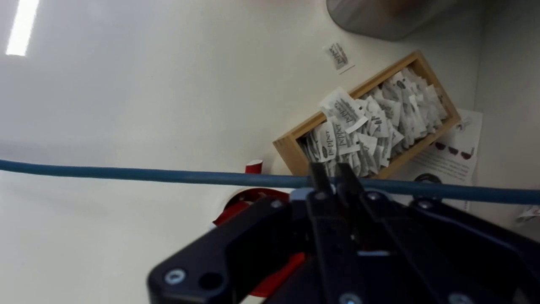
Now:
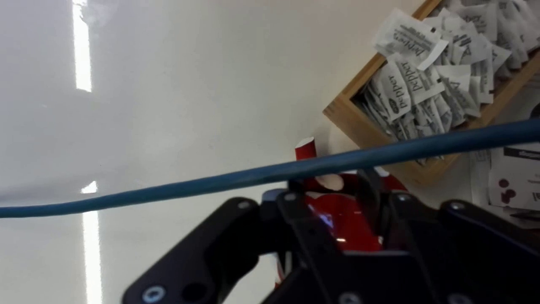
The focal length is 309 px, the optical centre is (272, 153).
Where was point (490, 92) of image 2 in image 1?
[387, 159]
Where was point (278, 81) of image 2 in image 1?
[245, 110]
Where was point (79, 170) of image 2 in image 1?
[50, 139]
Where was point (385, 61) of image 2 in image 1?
[325, 120]
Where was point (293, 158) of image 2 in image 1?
[242, 173]
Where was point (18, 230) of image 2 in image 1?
out of view
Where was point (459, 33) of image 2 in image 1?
[375, 115]
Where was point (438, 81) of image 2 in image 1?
[357, 143]
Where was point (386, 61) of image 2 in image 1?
[326, 119]
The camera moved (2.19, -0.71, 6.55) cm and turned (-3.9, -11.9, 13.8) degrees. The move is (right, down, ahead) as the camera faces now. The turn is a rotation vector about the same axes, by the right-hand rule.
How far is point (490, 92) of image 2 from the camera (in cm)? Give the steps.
Match in image 1: (387, 159)
Lens distortion: small
Without the rotation = (387, 159) rotated by (3.9, 11.9, -13.8) degrees = (463, 99)
Shift in x = 463 − 490 = -27 px
Pixels from centre = 463 − 272 = 191 px
Depth = (focal length × move right − pixels from centre × move ahead) ÷ shift = (309 × 2.19 − 191 × 6.55) ÷ (-27) = (676.71 − 1251.05) ÷ (-27) = -574.34 ÷ (-27) = 21.3 cm
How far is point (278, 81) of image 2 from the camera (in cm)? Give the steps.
Match in image 1: (245, 110)
Lens distortion: small
Without the rotation = (245, 110) rotated by (3.9, 11.9, -13.8) degrees = (297, 89)
Shift in x = 297 − 278 = 19 px
Pixels from centre = 297 − 272 = 25 px
Depth = (focal length × move right − pixels from centre × move ahead) ÷ shift = (309 × 2.19 − 25 × 6.55) ÷ 19 = (676.71 − 163.75) ÷ 19 = 512.96 ÷ 19 = 27.0 cm
